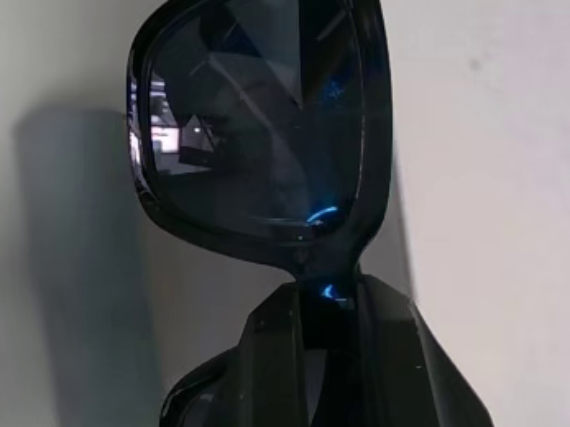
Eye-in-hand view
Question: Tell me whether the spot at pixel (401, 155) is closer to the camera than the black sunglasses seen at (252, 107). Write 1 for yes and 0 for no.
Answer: 0

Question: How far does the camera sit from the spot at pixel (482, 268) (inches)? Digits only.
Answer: 9.7

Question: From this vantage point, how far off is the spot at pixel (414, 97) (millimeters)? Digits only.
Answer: 237

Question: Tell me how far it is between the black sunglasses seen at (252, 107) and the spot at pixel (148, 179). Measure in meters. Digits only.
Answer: 0.026

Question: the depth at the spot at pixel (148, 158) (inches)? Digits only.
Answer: 5.3

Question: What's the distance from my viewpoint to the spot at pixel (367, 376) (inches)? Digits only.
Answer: 4.0

